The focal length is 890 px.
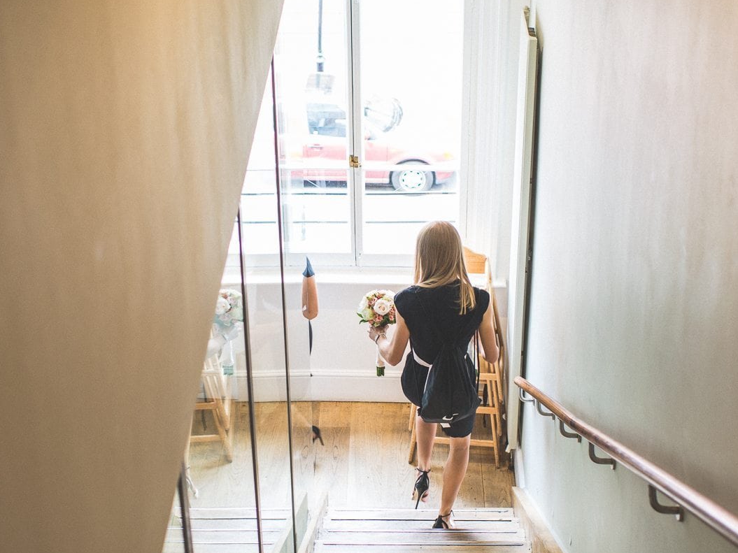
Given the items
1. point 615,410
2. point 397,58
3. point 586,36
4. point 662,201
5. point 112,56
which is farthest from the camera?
point 397,58

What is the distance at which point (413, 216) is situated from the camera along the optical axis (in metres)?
8.08

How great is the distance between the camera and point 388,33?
767 cm

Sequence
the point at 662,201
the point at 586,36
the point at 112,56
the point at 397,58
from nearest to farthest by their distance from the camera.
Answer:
the point at 112,56
the point at 662,201
the point at 586,36
the point at 397,58

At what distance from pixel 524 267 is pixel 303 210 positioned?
2735 millimetres

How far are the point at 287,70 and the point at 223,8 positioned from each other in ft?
16.3

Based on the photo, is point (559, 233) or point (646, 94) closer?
point (646, 94)

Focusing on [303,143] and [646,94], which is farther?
[303,143]

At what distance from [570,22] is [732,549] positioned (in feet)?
10.4

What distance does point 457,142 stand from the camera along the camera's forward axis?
7860mm

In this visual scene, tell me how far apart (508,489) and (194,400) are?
4.93 m

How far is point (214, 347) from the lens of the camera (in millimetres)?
2788

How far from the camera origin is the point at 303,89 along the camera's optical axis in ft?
25.5

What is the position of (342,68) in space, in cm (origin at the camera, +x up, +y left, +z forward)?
(177, 23, 775)

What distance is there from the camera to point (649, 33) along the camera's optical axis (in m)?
3.30

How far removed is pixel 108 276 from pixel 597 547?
300 centimetres

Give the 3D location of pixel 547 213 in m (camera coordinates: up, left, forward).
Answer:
(0.36, -1.02, 5.27)

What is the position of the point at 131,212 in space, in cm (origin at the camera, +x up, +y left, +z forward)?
(12, 46, 172)

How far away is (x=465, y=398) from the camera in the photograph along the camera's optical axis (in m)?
5.13

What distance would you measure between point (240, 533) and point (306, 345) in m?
2.81

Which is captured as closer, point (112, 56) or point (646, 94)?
point (112, 56)

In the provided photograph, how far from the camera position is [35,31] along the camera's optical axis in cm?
130

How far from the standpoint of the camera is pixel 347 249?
321 inches
